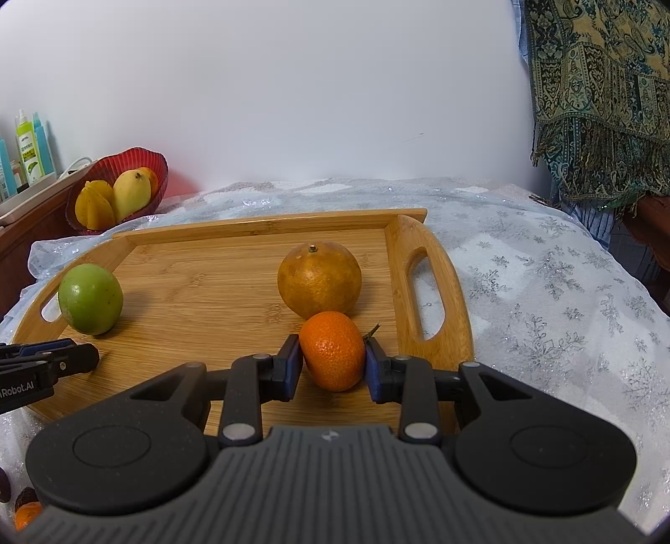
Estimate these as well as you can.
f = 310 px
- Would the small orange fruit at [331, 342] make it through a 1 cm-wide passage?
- no
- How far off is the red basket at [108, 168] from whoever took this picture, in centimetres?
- 52.2 cm
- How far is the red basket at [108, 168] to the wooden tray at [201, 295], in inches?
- 20.4 in
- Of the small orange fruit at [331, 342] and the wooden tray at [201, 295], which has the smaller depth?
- the small orange fruit
